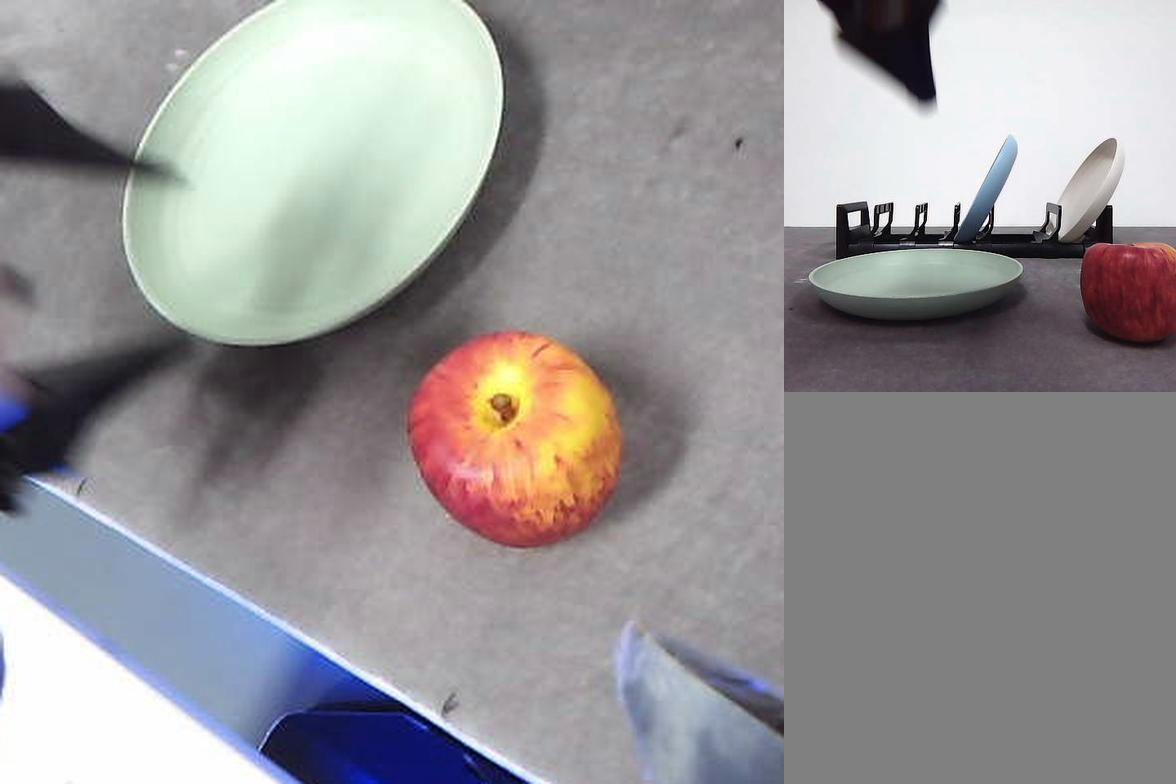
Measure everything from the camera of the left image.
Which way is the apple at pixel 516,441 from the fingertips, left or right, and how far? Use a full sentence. Lining my fingers up with the apple at pixel 516,441 takes a sideways move of 6 cm to the right.
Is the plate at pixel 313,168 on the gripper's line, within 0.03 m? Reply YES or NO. NO
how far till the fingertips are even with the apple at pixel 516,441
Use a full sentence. The along-axis distance from the fingertips to the apple at pixel 516,441 works out to 16 cm.
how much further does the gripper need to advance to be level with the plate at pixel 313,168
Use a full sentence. The forward offset of the plate at pixel 313,168 from the gripper's fingertips along the tool axis is 36 cm.
